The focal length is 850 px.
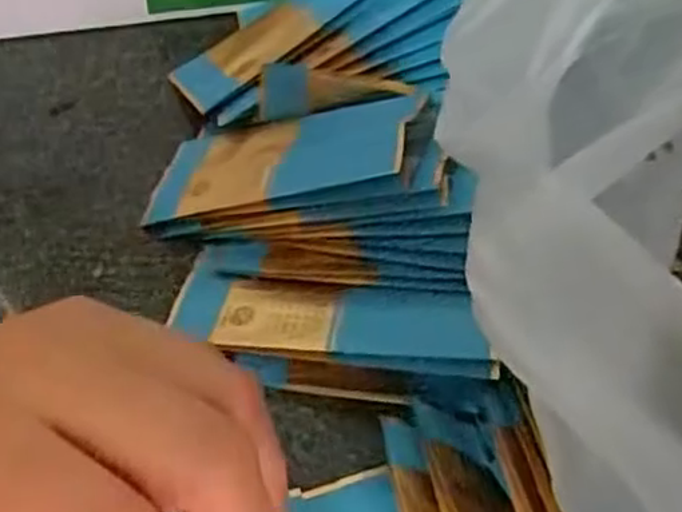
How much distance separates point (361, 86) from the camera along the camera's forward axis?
1.181ft

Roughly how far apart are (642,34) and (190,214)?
0.191 m

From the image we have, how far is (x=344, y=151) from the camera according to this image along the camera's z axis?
336mm

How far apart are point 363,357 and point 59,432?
0.514 ft

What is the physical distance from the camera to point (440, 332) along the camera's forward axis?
0.309m

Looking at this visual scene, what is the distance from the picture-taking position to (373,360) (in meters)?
0.312

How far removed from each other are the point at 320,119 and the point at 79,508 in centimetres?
23.1

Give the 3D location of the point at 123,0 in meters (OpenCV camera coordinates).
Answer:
(-0.116, -0.135, 0.438)

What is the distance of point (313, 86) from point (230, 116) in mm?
45

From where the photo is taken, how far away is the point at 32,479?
0.160 m

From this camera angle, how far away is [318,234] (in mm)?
340

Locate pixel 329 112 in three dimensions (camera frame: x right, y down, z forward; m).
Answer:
(-0.006, -0.061, 0.361)

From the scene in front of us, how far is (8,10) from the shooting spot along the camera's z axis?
427mm

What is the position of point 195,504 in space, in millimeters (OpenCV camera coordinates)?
(-30, 50, 172)

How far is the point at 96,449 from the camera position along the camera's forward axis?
17.1cm

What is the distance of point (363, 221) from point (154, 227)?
0.097 m

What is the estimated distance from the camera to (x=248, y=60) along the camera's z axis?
0.412 m
